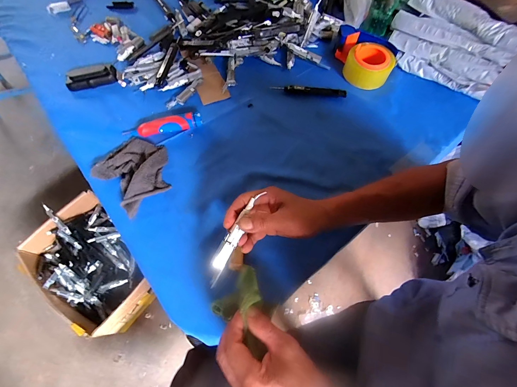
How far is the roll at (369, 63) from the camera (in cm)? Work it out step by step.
Edges: (343, 65), (395, 65)
Actual size across the view ≈ 12.1 cm
Size in the image = 395 − 343 = 52 px
Focal length ≈ 250 px
Depth = focal length × actual size / size in the image = 250 × 12.1 / 52 = 58.2 cm
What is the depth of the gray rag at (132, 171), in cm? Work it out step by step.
Edges: (91, 169), (171, 187)
Actual size across the view ≈ 15.3 cm
Size in the image = √((171 − 91)² + (187 − 169)²) = 82 px
Depth = focal length × actual size / size in the image = 250 × 15.3 / 82 = 46.6 cm
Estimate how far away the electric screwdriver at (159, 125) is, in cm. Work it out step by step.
Edges: (122, 132), (201, 118)
Actual size across the view ≈ 16.3 cm
Size in the image = √((201 − 122)² + (132 − 118)²) = 80 px
Depth = focal length × actual size / size in the image = 250 × 16.3 / 80 = 50.9 cm
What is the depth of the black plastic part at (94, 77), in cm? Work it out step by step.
Edges: (65, 81), (116, 72)
Actual size across the view ≈ 12.1 cm
Size in the image = √((116 − 65)² + (81 − 72)²) = 52 px
Depth = focal length × actual size / size in the image = 250 × 12.1 / 52 = 58.2 cm
